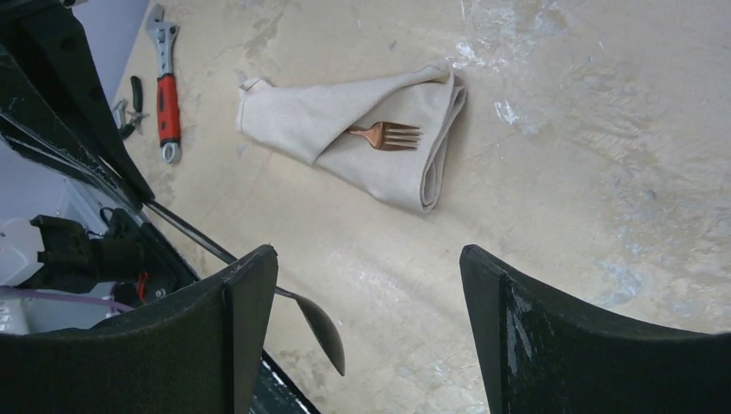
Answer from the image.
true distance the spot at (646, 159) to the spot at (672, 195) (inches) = 1.2
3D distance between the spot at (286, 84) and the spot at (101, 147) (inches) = 10.2
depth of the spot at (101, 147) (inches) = 8.8
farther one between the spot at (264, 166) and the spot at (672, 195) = spot at (264, 166)
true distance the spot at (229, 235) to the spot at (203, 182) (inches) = 3.6
